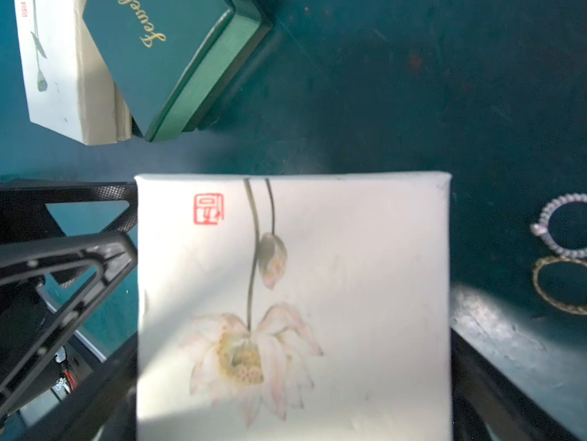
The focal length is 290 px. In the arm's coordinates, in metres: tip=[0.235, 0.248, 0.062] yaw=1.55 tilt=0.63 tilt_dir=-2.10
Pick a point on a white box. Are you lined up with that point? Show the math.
White box: pixel (293, 340)
Where the gripper would land if it went straight down: (300, 354)
Error right in the picture: about 0.009 m, after correcting for the viewing angle (in raw pixels, the point is left of the landing spot)
Error up in the picture: about 0.020 m
Picture right, in the arm's axes = (cos(yaw), sin(yaw)) = (cos(1.55), sin(1.55)) = (0.021, 1.000)
Picture up, in the arm's axes = (-sin(yaw), cos(yaw)) = (-1.000, 0.021)
Move = error right * picture right + error up * picture up = 0.009 * (0.021, 1.000) + 0.020 * (-1.000, 0.021) = (-0.020, 0.009) m
Target = tip + move = (0.235, 0.248) + (-0.020, 0.009) = (0.215, 0.257) m
Length of the move = sqrt((-0.020)^2 + 0.009^2) = 0.022 m
Lined up (within 0.02 m)? 0.022 >= 0.02, so no
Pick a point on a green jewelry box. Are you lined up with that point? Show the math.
Green jewelry box: pixel (177, 22)
Where the gripper would land if it went straight down: (300, 354)
Error right in the picture: about -0.074 m
Error up in the picture: about 0.111 m
Picture right, in the arm's axes = (cos(yaw), sin(yaw)) = (cos(1.55), sin(1.55)) = (0.021, 1.000)
Picture up, in the arm's axes = (-sin(yaw), cos(yaw)) = (-1.000, 0.021)
Move = error right * picture right + error up * picture up = -0.074 * (0.021, 1.000) + 0.111 * (-1.000, 0.021) = (-0.113, -0.072) m
Target = tip + move = (0.235, 0.248) + (-0.113, -0.072) = (0.122, 0.176) m
Length of the move = sqrt((-0.113)^2 + (-0.072)^2) = 0.134 m
Lined up (within 0.02 m)? 0.134 >= 0.02, so no
